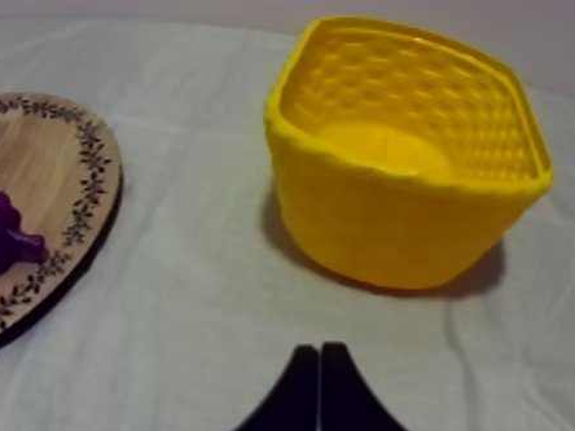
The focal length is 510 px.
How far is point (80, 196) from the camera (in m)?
0.329
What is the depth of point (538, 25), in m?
0.567
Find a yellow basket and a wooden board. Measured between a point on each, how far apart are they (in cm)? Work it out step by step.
Yellow basket: at (363, 202), depth ≈ 27.2 cm
Wooden board: at (48, 154), depth ≈ 35.9 cm
Gap in the image plane ≈ 25.6 cm
Depth gap = 35.9 - 27.2 = 8.7 cm
Total distance = √(gap in the image plane² + depth gap²) = √(25.6² + 8.7²) = 27.0 cm
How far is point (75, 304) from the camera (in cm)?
28.2
